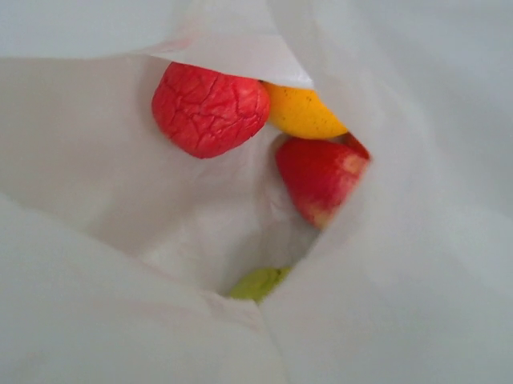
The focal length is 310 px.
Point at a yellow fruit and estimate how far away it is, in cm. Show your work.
Position in the image: (298, 114)
Endpoints: (299, 136), (307, 90)
Span in pixels = sqrt((307 - 299)**2 + (136 - 90)**2) = 47 px
Actual span ~ 3.1 cm
Distance = focal length * actual span / span in pixels = 310 * 3.1 / 47 = 20.4 cm
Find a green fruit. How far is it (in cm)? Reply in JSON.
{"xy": [257, 284], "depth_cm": 18.4}
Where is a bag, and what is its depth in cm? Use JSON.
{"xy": [125, 231], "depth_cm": 18.1}
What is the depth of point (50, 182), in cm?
16.9
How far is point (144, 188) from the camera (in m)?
0.19
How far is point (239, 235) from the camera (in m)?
0.21
